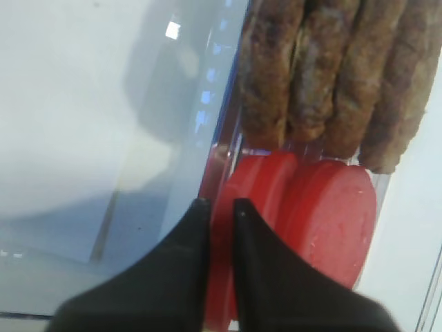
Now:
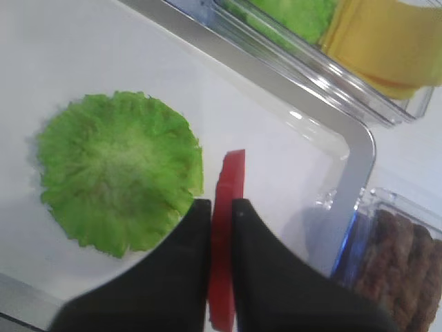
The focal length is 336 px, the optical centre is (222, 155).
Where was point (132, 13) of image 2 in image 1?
out of view
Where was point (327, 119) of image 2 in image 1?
out of view
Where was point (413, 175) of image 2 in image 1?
out of view
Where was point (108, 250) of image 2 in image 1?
out of view
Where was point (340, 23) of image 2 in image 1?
out of view
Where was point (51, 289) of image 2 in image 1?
out of view
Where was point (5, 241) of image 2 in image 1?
out of view
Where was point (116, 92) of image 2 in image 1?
out of view
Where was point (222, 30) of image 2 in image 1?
out of view
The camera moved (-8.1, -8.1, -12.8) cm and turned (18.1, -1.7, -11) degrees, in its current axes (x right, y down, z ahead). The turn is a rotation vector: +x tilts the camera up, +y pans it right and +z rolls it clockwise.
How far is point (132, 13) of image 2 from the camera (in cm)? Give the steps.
Match in image 1: out of view, so can't triangulate
Depth ≈ 28.9 cm
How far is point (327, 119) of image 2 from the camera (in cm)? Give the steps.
Match in image 1: out of view, so can't triangulate
Depth ≈ 31.7 cm
